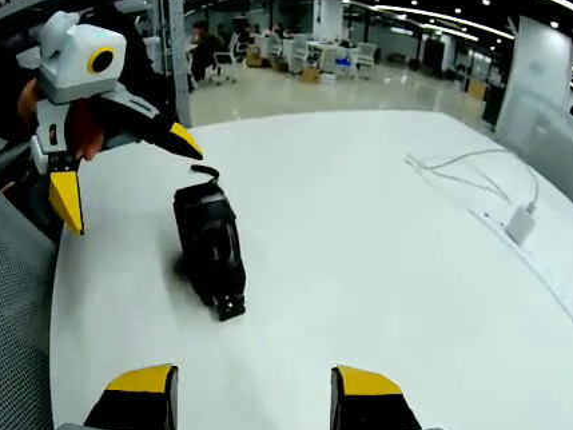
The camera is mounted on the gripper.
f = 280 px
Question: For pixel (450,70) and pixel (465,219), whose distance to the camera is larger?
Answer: pixel (450,70)

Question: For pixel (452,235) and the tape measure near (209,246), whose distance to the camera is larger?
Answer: pixel (452,235)

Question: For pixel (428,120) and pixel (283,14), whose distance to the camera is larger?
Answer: pixel (283,14)

